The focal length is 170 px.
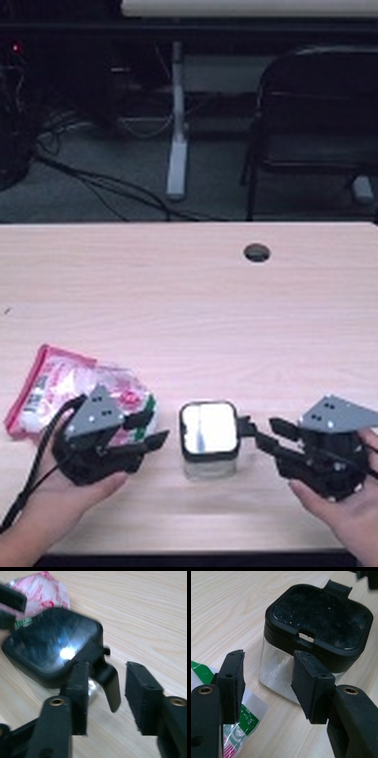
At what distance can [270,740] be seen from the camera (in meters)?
0.154

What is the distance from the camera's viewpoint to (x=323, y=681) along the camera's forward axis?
0.262ft

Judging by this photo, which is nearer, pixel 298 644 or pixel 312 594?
pixel 298 644

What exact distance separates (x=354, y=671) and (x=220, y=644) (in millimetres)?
175

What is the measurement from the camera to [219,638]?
0.218 meters

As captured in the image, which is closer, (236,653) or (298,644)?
(236,653)

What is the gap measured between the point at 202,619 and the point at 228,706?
202mm

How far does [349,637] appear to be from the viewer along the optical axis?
0.125m

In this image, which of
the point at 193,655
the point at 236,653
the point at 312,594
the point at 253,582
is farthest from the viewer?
the point at 253,582

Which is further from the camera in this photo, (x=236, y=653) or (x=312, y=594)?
(x=312, y=594)

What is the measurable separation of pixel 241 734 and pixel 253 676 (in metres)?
0.094

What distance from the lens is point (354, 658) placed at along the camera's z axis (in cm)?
11.9

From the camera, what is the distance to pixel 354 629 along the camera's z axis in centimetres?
13.1

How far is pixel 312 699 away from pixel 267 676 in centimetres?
8.9

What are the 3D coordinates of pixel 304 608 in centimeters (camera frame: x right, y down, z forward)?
(1.5, -4.4, 13.7)

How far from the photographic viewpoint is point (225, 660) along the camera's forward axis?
91mm

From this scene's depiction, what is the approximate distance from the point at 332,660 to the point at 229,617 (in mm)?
185

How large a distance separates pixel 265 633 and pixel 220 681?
68 mm

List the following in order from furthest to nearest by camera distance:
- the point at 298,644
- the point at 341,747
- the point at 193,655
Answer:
the point at 193,655, the point at 298,644, the point at 341,747

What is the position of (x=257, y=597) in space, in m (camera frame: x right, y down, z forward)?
(-0.048, -0.120, 0.297)

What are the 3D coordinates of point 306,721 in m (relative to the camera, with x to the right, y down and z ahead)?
(0.021, 0.057, 0.173)

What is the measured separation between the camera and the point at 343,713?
69 millimetres

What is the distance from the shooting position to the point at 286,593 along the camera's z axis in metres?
0.147
